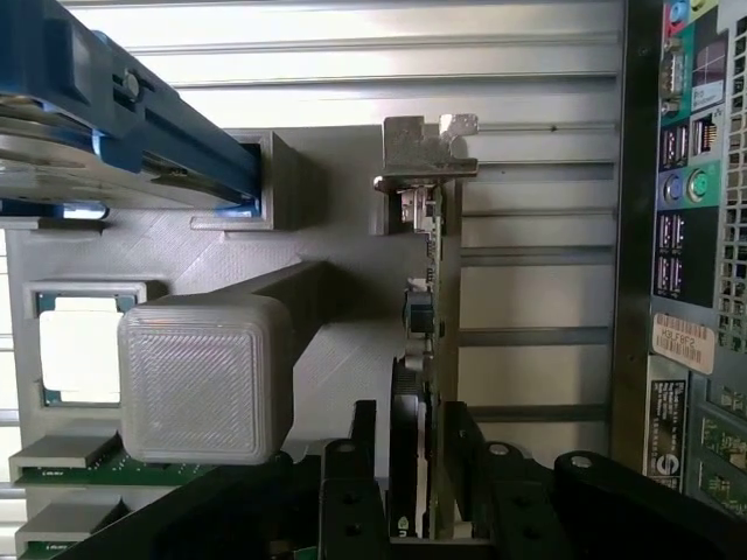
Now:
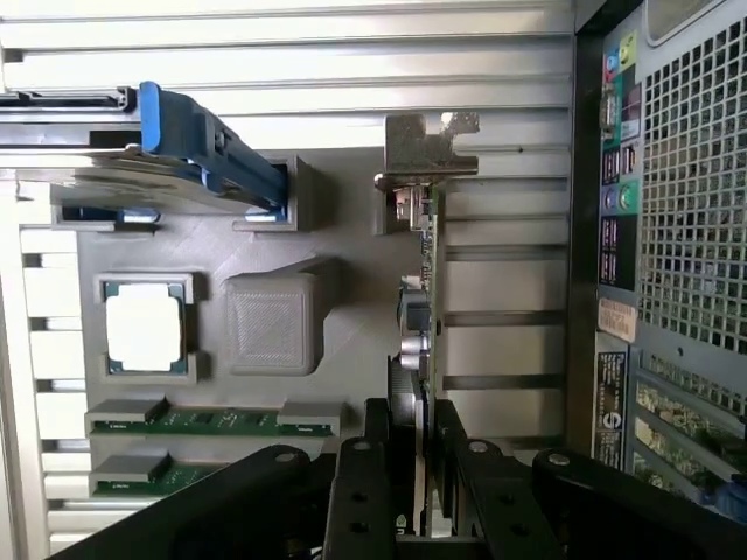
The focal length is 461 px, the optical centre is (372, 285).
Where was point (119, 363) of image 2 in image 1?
[57, 393]
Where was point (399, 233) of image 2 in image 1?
[403, 234]
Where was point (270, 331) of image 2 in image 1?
[200, 395]
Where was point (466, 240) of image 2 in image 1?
[486, 241]
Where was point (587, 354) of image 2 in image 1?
[637, 381]
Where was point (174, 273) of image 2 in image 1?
[125, 282]
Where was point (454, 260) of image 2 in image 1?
[472, 265]
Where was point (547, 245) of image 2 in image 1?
[588, 247]
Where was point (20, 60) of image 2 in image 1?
out of view
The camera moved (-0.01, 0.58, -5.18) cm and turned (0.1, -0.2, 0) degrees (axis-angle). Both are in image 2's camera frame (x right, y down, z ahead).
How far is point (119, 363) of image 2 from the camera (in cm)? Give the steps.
Same point in image 1: (57, 393)
Lens distortion: small
Without the rotation = (57, 393) rotated by (-0.1, 0.2, 0) degrees = (59, 394)
Disparity in x = 59 - 119 = -60 px
Pixels from centre = 59 - 372 = -313 px
Depth = (focal length * move right - pixels from centre * move ahead) / disparity = (461 * (-0.01) - (-313) * (-5.18)) / (-60) = (-4.61 - 1621.34) / (-60) = -1625.95 / (-60) = 27.1 cm
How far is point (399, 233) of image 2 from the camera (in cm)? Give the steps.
Same point in image 1: (403, 234)
Lens distortion: small
Without the rotation = (403, 234) rotated by (-0.1, 0.2, 0) degrees = (405, 235)
Disparity in x = 405 - 399 = 6 px, too small to triangulate
Estimated depth ~ 26.5 cm
